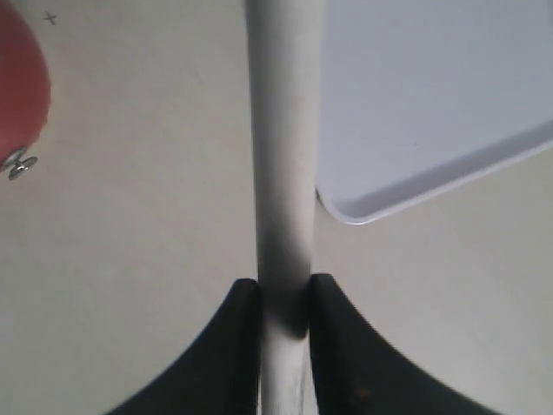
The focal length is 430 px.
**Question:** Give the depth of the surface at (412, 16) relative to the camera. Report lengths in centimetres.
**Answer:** 34.9 centimetres

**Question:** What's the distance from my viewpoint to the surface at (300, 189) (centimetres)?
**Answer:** 9.9 centimetres

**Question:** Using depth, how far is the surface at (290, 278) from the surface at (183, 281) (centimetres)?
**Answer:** 24.3 centimetres

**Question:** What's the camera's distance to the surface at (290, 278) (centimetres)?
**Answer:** 10.9 centimetres

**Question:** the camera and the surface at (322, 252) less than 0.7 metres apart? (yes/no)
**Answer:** yes

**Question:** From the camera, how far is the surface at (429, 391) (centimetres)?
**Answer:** 6.7 centimetres

